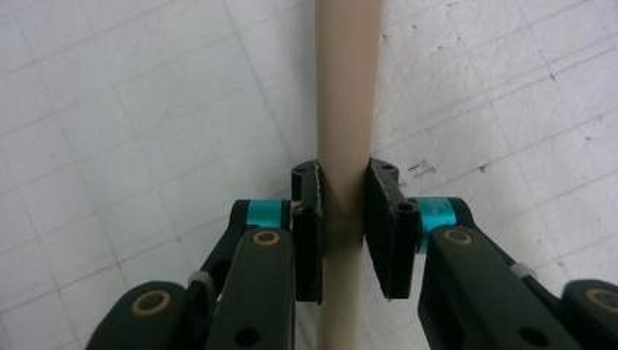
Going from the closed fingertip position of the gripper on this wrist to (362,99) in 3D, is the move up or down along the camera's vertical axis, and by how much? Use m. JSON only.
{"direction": "up", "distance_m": 0.026}

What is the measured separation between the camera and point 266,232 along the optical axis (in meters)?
0.066

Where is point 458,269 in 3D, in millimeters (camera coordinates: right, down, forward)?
(27, 17, 57)

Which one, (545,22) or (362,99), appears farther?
(545,22)

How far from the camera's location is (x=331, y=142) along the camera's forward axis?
0.280 ft

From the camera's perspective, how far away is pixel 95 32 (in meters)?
0.113

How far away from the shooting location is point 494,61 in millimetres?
110

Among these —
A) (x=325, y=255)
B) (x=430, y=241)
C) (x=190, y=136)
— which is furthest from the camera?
(x=190, y=136)

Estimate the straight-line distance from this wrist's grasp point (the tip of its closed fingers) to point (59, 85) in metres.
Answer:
0.106

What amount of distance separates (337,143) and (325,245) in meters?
0.029

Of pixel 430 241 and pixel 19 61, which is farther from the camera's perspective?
pixel 19 61

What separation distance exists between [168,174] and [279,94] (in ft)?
0.158

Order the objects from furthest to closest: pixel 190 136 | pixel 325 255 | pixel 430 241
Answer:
pixel 190 136, pixel 325 255, pixel 430 241

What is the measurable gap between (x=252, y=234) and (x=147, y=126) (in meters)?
0.071

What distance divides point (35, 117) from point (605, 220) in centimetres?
20.3

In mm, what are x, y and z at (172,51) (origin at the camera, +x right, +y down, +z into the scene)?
(-48, -44, 112)

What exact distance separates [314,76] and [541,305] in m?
0.090

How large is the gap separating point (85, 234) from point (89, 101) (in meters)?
0.047

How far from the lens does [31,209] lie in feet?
0.366

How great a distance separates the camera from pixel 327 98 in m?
0.082

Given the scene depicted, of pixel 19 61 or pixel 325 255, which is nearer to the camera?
pixel 325 255

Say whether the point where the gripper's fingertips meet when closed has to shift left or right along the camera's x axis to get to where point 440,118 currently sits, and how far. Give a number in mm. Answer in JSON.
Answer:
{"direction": "right", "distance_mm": 37}

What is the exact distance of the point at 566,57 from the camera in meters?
0.110

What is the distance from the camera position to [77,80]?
113 millimetres

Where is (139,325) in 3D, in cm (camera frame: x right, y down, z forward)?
(-2.6, 2.3, 4.8)

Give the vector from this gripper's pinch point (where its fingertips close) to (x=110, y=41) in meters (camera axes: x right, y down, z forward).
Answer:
(-0.080, -0.054, 0.000)

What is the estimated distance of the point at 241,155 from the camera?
0.111m
